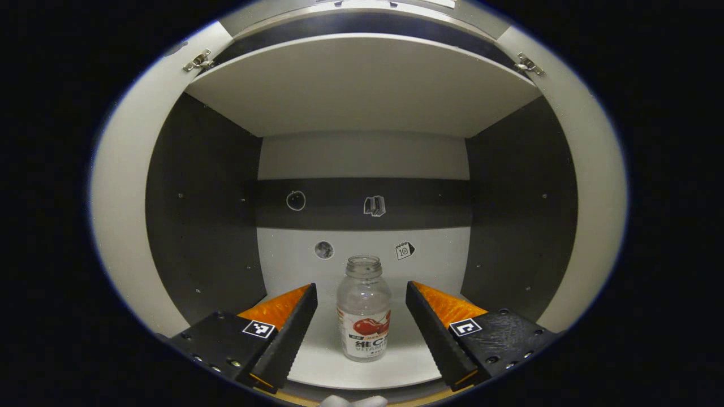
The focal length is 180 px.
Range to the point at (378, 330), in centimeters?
About 15.8 centimeters.
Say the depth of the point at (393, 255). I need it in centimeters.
About 35.6 centimeters.
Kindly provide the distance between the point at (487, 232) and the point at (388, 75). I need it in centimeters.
About 34.3 centimeters.
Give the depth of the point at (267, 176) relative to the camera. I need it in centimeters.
About 33.1 centimeters.
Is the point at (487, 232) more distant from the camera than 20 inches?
No.
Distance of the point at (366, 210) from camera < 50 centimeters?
Yes.
